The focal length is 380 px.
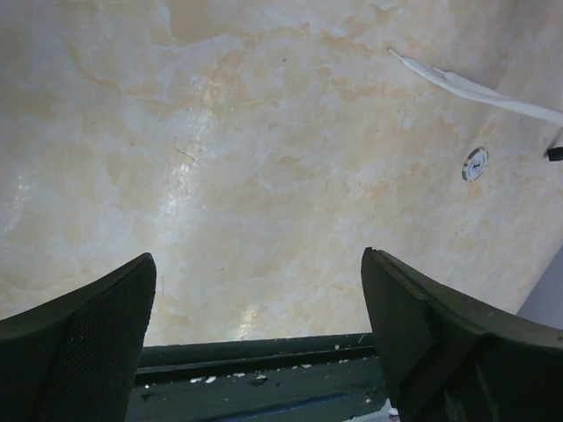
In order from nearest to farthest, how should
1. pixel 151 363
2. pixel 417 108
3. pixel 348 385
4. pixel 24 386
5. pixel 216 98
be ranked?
pixel 24 386 < pixel 216 98 < pixel 151 363 < pixel 417 108 < pixel 348 385

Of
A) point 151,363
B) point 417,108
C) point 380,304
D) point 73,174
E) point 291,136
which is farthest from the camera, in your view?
point 417,108

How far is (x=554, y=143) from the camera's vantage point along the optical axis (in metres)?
0.524

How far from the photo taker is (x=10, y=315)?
23.3 cm

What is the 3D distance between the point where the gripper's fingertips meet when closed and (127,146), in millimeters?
131

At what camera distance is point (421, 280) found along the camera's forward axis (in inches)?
4.53

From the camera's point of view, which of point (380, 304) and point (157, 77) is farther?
point (157, 77)

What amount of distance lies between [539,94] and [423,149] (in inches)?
7.38

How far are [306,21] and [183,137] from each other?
11.3 cm

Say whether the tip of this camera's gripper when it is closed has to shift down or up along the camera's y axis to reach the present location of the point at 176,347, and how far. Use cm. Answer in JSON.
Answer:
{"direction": "down", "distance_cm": 9.9}

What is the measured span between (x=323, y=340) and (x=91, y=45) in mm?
374

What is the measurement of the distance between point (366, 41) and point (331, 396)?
0.426m

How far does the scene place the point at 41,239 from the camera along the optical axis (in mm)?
223

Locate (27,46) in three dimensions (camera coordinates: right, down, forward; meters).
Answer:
(-0.125, -0.082, 0.180)

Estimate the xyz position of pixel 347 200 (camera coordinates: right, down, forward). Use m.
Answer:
(0.060, -0.010, 0.354)

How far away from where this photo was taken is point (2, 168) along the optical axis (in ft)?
0.645

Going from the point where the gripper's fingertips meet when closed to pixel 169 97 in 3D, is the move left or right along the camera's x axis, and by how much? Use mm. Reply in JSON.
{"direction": "left", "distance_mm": 61}

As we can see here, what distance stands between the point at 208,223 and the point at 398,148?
7.60 inches

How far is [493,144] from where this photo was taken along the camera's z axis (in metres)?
0.443

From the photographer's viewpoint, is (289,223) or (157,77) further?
(289,223)

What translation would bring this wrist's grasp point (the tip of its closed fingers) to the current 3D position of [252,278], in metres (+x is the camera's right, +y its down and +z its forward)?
(-0.018, 0.040, 0.185)

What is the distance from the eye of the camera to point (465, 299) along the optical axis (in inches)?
4.06

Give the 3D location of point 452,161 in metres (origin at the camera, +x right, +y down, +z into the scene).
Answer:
(0.183, -0.053, 0.416)

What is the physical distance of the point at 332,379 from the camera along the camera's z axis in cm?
48.2

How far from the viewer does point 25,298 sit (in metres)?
0.234

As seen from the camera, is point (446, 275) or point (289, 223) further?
point (446, 275)

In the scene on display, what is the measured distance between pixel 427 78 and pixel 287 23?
15.5 cm
